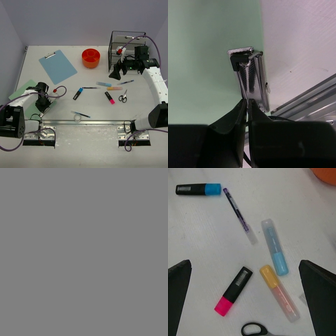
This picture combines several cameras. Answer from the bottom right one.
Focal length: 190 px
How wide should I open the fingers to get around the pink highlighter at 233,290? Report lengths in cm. ~2.6 cm.
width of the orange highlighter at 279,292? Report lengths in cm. ~2.5 cm.
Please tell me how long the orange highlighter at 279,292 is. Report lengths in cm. ~11.9 cm.
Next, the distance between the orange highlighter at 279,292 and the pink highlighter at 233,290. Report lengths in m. ~0.089 m.
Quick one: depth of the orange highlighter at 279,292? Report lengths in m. ~0.359 m.
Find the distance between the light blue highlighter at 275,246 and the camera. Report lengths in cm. ~37.8 cm.
